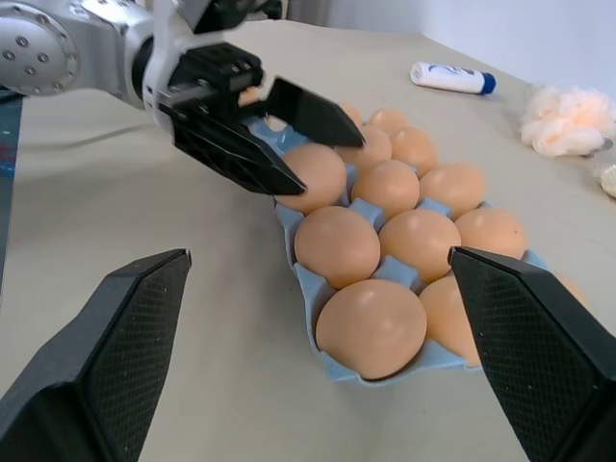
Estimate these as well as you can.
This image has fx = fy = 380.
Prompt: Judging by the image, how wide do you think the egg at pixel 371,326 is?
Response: 4.3 cm

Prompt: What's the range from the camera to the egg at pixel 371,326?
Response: 16.2 cm

